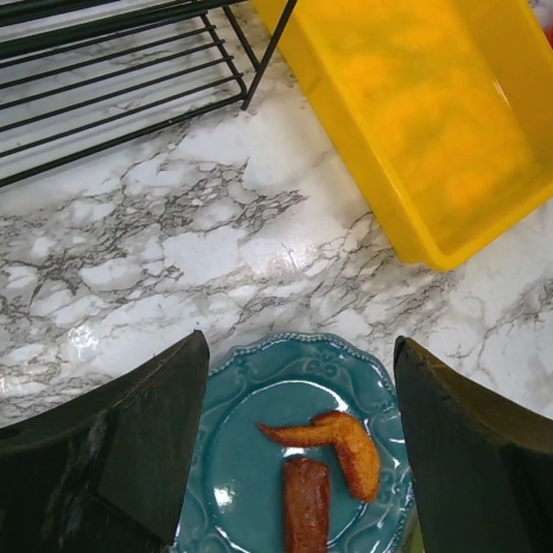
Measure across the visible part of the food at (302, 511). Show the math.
Real size ≈ 3.2 cm
Edges: (285, 511), (328, 511)
Size in pixels = 328 − 285 = 43 px
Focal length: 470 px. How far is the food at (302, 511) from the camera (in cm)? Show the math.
Depth = focal length × real size / size in pixels = 470 × 3.2 / 43 = 35.0 cm
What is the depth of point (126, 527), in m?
0.089
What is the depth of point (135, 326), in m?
0.332
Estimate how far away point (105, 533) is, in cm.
8.1
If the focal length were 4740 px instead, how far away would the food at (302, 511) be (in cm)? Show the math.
Depth = focal length × real size / size in pixels = 4740 × 3.2 / 43 = 352.7 cm
